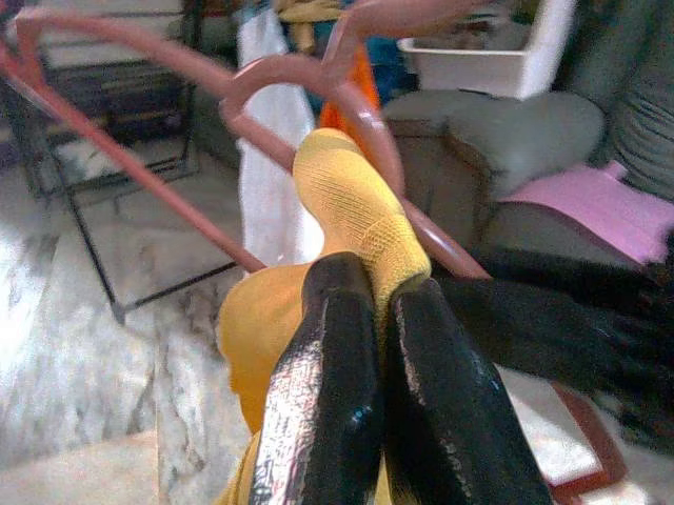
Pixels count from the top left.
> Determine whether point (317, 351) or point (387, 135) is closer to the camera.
Point (317, 351), it seems.
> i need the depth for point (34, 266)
Somewhere near 124.3 centimeters.
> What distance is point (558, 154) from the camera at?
I'd say 100.4 centimeters.
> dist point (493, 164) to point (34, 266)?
That's roughly 128.8 centimeters.
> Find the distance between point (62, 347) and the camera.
About 101.5 centimeters.
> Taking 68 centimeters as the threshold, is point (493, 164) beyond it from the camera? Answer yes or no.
Yes.
